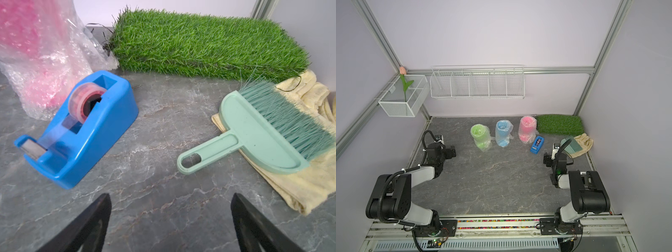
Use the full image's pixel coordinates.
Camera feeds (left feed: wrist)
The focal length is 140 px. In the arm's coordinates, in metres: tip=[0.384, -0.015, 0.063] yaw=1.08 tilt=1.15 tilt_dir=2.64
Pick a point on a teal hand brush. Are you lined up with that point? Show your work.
Teal hand brush: pixel (261, 130)
Spot straight below the gripper: (168, 215)
Error right in the image ≈ 0.116 m
Error up in the image ≈ 0.086 m
Image right, in the arm's axes = (cos(yaw), sin(yaw)) = (cos(1.08), sin(1.08)) = (0.471, 0.882)
Image up, in the arm's axes = (-sin(yaw), cos(yaw)) = (-0.882, 0.471)
Move = error right × image right + error up × image up = 0.116 × (0.471, 0.882) + 0.086 × (-0.882, 0.471) = (-0.021, 0.143) m
New position = tip + move = (0.384, -0.015) + (-0.021, 0.143) = (0.363, 0.128) m
Distance to move = √((-0.021)² + 0.143²) = 0.145 m
Lined up (within 0.02 m)? 0.145 ≥ 0.02, so no
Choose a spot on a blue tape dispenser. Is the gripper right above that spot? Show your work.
Blue tape dispenser: pixel (81, 128)
Spot straight below the gripper: (168, 215)
Error right in the image ≈ -0.087 m
Error up in the image ≈ 0.060 m
Image right, in the arm's axes = (cos(yaw), sin(yaw)) = (cos(1.08), sin(1.08)) = (0.471, 0.882)
Image up, in the arm's axes = (-sin(yaw), cos(yaw)) = (-0.882, 0.471)
Move = error right × image right + error up × image up = -0.087 × (0.471, 0.882) + 0.060 × (-0.882, 0.471) = (-0.094, -0.048) m
New position = tip + move = (0.384, -0.015) + (-0.094, -0.048) = (0.290, -0.063) m
Distance to move = √((-0.094)² + (-0.048)²) = 0.106 m
Lined up (within 0.02 m)? 0.106 ≥ 0.02, so no
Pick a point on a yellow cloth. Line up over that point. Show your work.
Yellow cloth: pixel (326, 163)
Spot straight below the gripper: (168, 215)
Error right in the image ≈ 0.182 m
Error up in the image ≈ 0.050 m
Image right, in the arm's axes = (cos(yaw), sin(yaw)) = (cos(1.08), sin(1.08)) = (0.471, 0.882)
Image up, in the arm's axes = (-sin(yaw), cos(yaw)) = (-0.882, 0.471)
Move = error right × image right + error up × image up = 0.182 × (0.471, 0.882) + 0.050 × (-0.882, 0.471) = (0.042, 0.184) m
New position = tip + move = (0.384, -0.015) + (0.042, 0.184) = (0.426, 0.169) m
Distance to move = √(0.042² + 0.184²) = 0.189 m
Lined up before the move (within 0.02 m)? 0.189 ≥ 0.02, so no
